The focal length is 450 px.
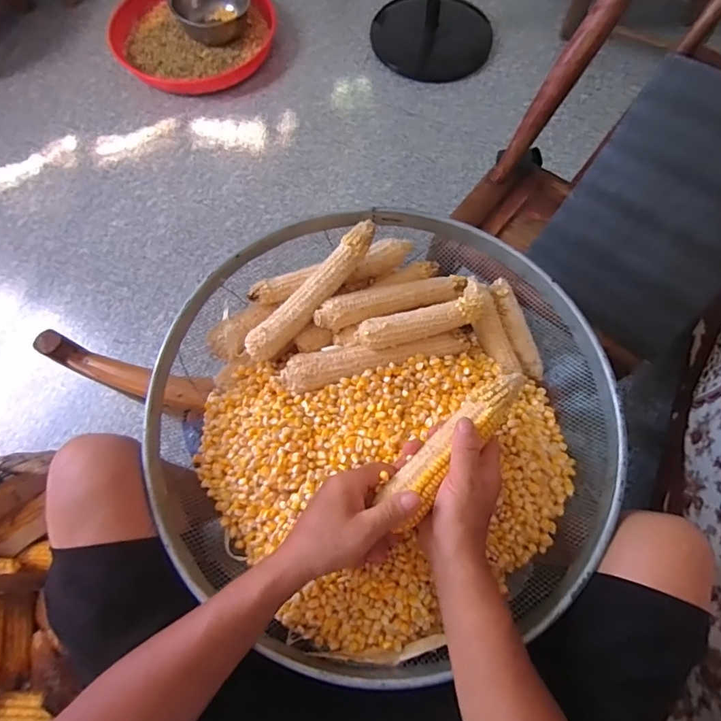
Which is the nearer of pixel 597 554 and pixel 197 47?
pixel 597 554

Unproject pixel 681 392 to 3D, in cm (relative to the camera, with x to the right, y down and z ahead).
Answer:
(55.6, 5.6, 77.5)

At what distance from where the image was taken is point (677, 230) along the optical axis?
62.2 cm

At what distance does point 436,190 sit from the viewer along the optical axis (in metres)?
1.163

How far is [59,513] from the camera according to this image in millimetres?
410

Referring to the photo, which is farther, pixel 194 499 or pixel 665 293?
pixel 665 293

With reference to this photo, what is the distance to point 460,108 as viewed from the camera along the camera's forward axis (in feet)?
4.107

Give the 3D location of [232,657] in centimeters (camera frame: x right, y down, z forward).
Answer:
(-10.6, 24.7, 37.6)

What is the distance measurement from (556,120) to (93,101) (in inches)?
50.69

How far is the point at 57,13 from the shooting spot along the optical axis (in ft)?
4.592

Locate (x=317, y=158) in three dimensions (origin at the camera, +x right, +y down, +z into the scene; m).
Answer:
(-0.116, -0.543, 1.193)

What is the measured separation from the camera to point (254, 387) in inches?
21.08

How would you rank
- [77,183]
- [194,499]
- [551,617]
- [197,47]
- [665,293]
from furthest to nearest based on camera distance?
[197,47]
[77,183]
[665,293]
[194,499]
[551,617]

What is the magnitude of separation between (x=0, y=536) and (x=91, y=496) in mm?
411

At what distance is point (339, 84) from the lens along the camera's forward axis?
128.1 cm

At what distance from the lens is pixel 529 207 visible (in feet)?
2.537

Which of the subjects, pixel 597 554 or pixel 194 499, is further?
pixel 194 499

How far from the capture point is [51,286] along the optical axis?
1047mm

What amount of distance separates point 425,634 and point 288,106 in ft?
4.289

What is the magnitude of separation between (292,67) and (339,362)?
1.185 metres

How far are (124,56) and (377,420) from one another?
1392 mm

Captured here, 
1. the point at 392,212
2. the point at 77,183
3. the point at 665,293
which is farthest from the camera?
the point at 77,183

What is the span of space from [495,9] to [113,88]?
1.185m
